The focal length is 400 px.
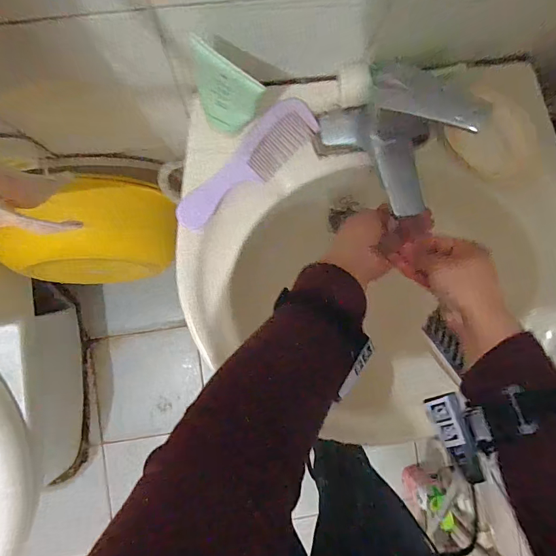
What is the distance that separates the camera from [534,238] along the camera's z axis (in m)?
0.494

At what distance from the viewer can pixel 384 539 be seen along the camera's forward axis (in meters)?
0.297

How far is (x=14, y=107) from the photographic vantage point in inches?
21.18

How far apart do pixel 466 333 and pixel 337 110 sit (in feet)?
0.902

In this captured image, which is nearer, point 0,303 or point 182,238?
point 182,238

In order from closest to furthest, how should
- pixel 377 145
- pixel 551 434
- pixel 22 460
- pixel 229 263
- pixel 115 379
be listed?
pixel 551 434 < pixel 377 145 < pixel 229 263 < pixel 22 460 < pixel 115 379

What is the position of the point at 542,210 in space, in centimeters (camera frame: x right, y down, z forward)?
(32.2, -8.2, 48.4)

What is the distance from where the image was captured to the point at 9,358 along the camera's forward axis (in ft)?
2.539

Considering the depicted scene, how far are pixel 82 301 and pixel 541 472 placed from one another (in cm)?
113.0

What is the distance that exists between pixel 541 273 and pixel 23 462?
93.8 cm

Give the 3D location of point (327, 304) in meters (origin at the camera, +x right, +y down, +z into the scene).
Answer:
(0.046, 0.025, 0.371)

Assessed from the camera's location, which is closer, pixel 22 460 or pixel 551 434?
pixel 551 434

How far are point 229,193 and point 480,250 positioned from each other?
268 mm

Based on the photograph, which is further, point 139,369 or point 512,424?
point 139,369

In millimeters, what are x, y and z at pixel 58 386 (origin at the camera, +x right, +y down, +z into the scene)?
(-597, 296, 1081)

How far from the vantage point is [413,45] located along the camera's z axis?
0.518 metres

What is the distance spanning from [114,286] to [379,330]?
841mm

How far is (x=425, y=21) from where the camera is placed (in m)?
0.504

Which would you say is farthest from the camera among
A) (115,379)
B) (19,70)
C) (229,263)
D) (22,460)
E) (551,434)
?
(115,379)

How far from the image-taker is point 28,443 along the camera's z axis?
30.60 inches

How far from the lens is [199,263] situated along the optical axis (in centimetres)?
44.0

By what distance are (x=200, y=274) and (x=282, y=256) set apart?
7.60 inches

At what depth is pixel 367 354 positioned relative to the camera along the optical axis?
0.383 m
